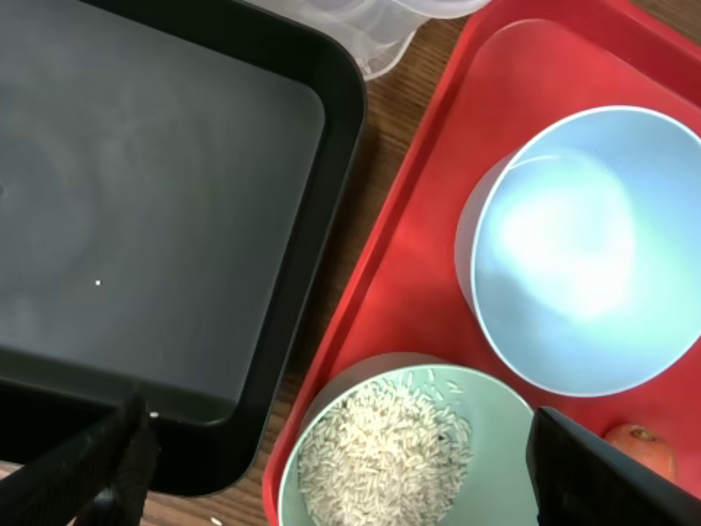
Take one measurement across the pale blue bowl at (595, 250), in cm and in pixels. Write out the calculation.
Real size ≈ 11.5 cm
Edges: (526, 145), (680, 357)
Apparent size = √((680 − 526)² + (357 − 145)²) = 262 px
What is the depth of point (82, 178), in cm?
20.3
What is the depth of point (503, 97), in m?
0.223
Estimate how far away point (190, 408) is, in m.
0.227
